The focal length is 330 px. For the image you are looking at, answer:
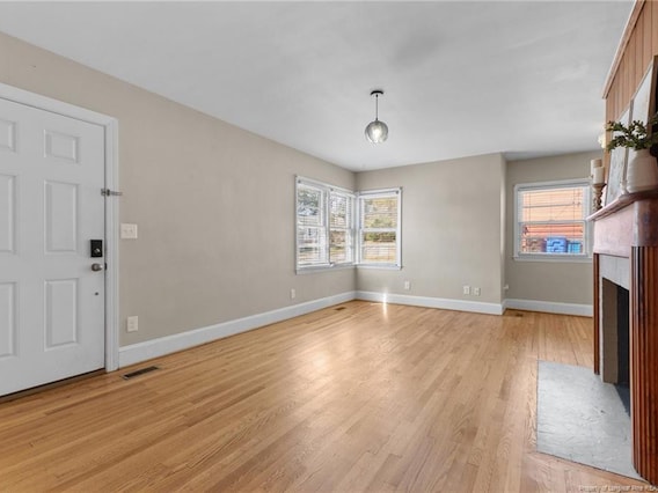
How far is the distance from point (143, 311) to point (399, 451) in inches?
99.5

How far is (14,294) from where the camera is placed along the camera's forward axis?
2.37 metres

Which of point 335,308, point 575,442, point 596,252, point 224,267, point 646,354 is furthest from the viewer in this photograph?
point 335,308

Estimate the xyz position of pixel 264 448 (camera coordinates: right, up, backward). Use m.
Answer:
(-0.34, -1.07, -1.77)

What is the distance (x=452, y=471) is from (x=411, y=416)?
20.3 inches

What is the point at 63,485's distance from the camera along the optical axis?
4.95 ft

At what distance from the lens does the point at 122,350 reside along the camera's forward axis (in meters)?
2.92

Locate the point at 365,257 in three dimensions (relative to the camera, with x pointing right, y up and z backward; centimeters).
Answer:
(71, -21, -643)

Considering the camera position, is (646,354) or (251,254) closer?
(646,354)

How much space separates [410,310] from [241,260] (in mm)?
2823

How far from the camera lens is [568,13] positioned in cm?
199

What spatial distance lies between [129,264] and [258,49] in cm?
212

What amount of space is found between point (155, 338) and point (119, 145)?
5.86ft

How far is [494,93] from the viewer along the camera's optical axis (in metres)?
3.04

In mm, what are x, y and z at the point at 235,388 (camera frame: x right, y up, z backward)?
(-701, -1069, -2509)

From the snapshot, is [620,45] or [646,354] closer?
[646,354]

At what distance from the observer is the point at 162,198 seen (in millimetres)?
3244

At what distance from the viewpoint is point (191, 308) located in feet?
11.5

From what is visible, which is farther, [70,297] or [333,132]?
[333,132]

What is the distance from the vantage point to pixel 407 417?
2.08 m

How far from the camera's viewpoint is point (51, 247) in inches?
99.8

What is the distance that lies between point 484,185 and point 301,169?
2841 millimetres

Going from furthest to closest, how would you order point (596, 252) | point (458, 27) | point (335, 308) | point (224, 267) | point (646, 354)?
1. point (335, 308)
2. point (224, 267)
3. point (596, 252)
4. point (458, 27)
5. point (646, 354)
